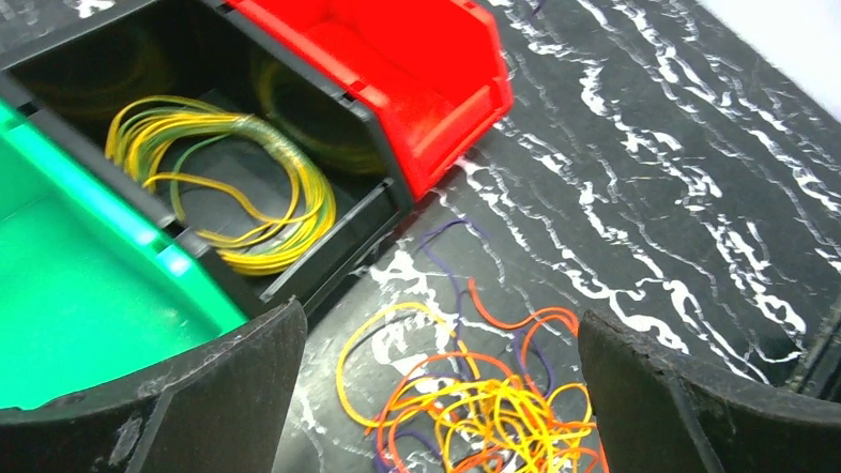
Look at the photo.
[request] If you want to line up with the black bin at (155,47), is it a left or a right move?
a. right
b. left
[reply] b
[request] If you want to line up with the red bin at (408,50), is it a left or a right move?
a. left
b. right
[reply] a
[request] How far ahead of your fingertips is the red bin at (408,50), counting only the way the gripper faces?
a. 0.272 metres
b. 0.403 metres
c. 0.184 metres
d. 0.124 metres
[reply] a
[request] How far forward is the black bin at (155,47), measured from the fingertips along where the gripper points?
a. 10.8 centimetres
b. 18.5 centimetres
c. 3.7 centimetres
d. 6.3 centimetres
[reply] b
